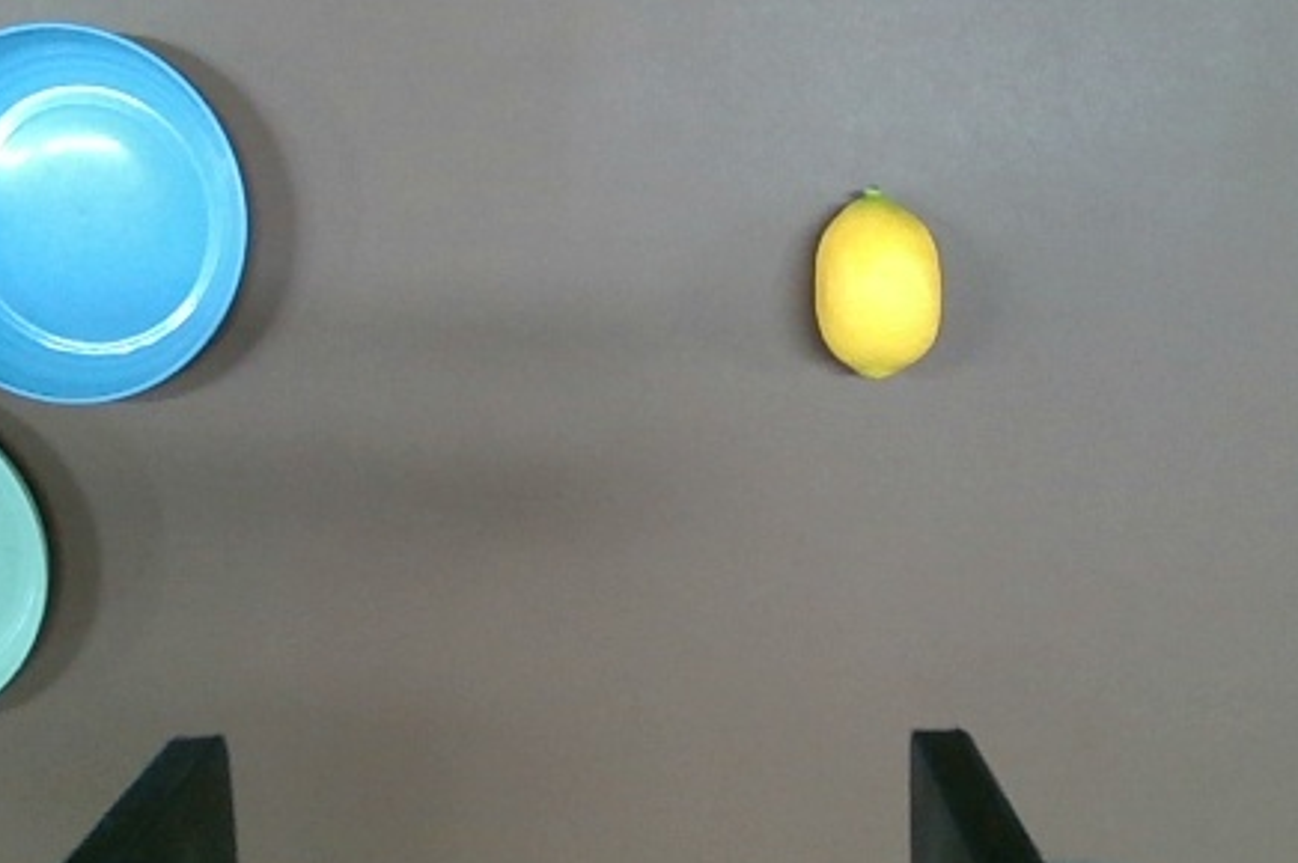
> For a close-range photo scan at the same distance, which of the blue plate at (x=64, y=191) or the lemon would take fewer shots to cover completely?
The lemon.
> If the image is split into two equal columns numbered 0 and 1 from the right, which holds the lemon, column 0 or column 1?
Column 0.
